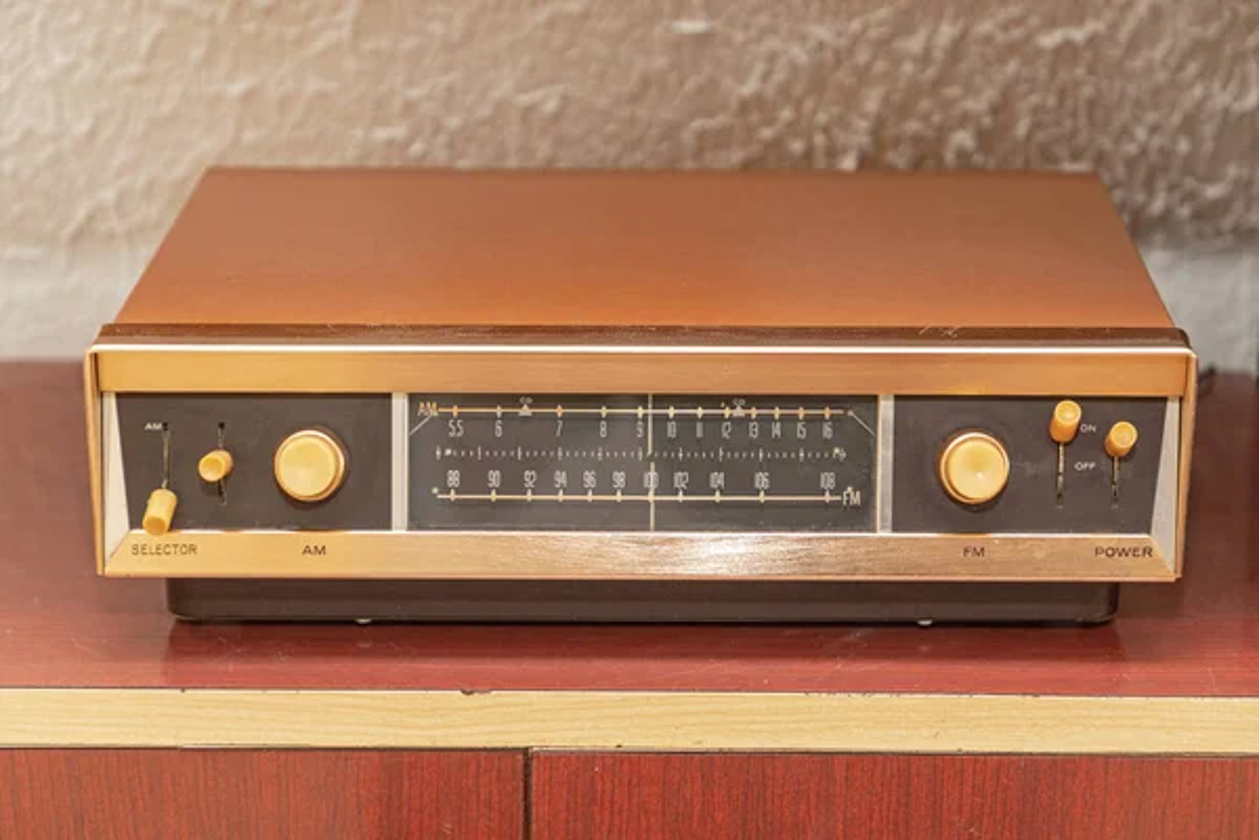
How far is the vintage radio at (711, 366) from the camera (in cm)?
127.7
